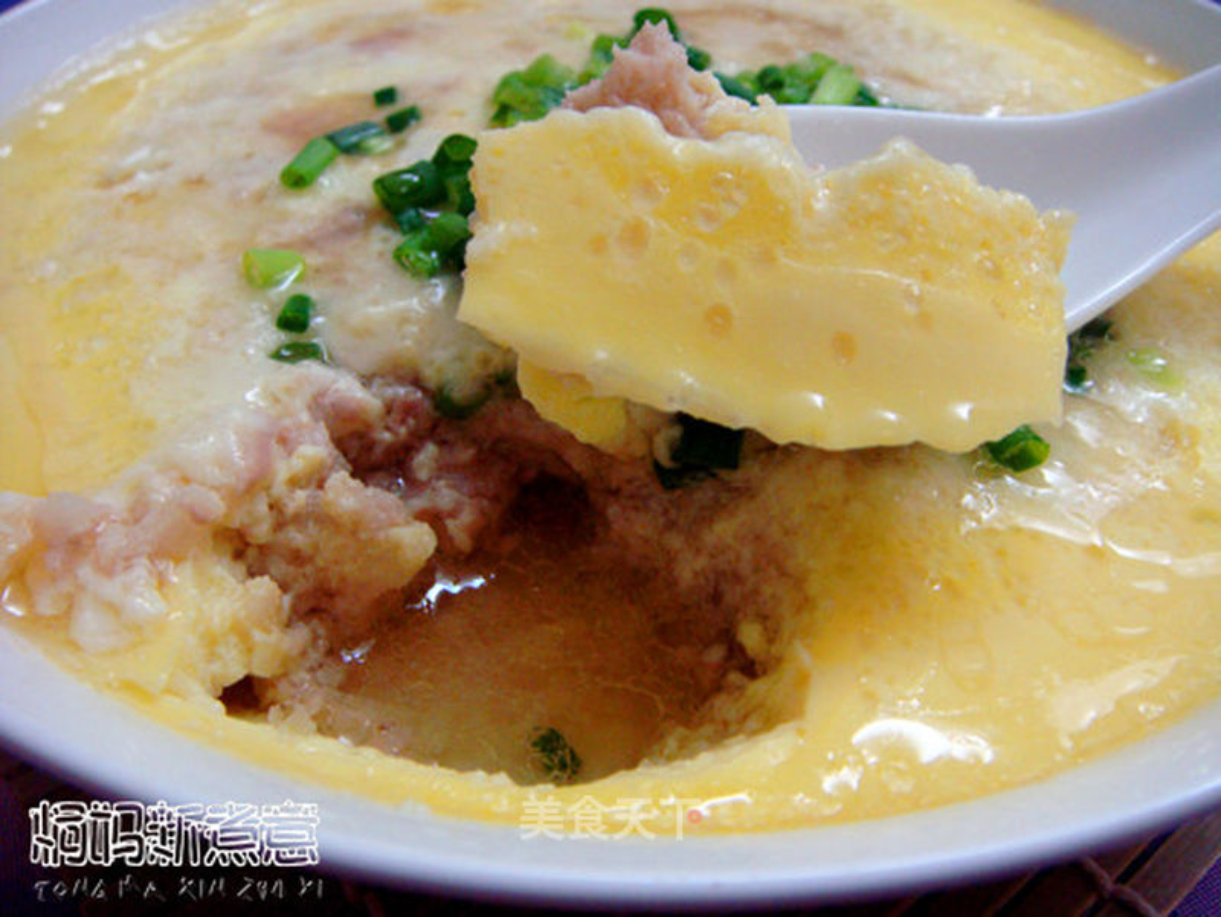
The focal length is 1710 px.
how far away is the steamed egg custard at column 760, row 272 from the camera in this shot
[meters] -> 0.182 m.
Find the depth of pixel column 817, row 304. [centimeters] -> 18.1 cm.
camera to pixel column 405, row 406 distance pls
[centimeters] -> 21.2 cm.
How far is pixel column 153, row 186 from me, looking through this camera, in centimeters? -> 23.4 cm.
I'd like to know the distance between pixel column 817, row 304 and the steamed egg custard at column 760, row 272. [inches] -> 0.3 in.
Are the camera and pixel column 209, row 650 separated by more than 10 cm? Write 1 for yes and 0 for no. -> 1
